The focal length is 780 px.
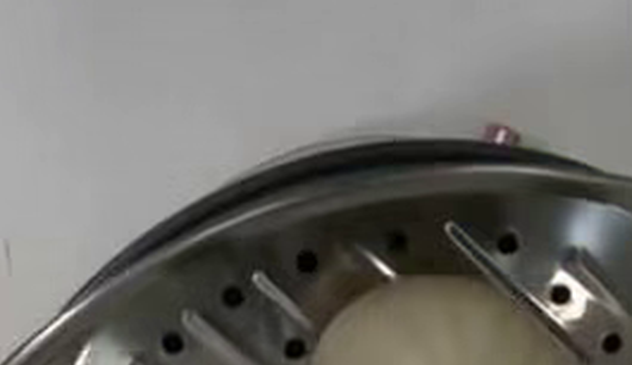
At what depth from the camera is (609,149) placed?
38.4cm

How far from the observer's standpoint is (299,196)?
0.203 m

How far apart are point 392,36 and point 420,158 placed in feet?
0.656

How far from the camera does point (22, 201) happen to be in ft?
1.242

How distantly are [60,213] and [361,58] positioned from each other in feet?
0.520

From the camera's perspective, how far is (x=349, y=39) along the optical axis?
1.232 feet

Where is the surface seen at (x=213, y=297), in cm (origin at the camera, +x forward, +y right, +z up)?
(23.9, -3.0, -3.5)

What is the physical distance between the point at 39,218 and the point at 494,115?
0.221 metres

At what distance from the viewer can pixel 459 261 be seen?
252mm

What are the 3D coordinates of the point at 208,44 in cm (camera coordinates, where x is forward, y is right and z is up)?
(37.4, -4.8, 6.4)

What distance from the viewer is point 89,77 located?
37.4cm

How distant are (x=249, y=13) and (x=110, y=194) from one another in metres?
0.107

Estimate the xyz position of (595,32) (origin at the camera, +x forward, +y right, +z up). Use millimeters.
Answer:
(378, 139, 75)

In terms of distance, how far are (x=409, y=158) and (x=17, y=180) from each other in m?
0.247

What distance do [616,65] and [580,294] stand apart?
178 mm

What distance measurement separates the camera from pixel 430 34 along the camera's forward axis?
0.376 meters

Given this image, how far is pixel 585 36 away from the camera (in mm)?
378

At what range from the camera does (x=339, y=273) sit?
250 millimetres
